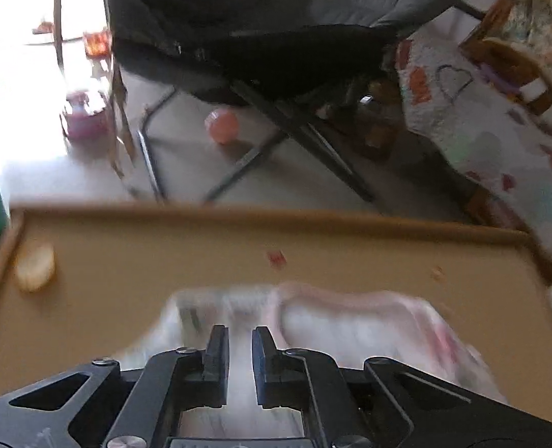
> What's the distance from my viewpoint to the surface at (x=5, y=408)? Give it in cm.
5.8cm
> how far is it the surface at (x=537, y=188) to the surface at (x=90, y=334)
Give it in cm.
85.3cm
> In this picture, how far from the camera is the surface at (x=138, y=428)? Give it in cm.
6.2cm
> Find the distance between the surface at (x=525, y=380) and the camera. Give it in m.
0.244m
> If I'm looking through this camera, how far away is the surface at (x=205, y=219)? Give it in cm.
29.0cm
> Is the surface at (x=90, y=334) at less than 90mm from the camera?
No
